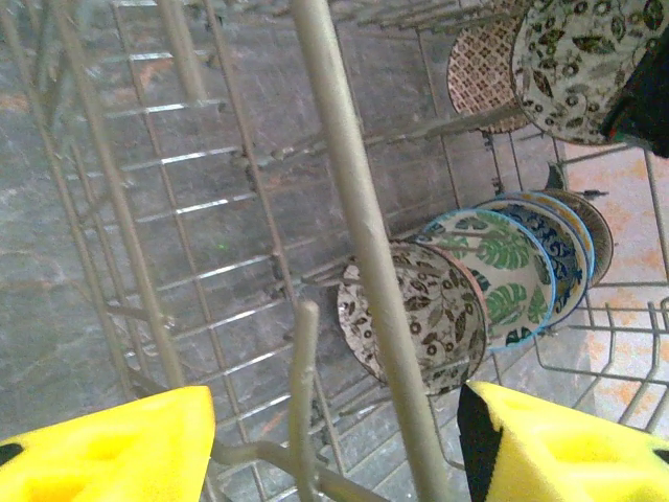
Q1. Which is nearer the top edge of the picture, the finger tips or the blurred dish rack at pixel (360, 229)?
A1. the blurred dish rack at pixel (360, 229)

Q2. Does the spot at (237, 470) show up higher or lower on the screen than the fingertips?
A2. lower

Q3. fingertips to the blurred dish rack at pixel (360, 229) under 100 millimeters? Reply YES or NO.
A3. YES

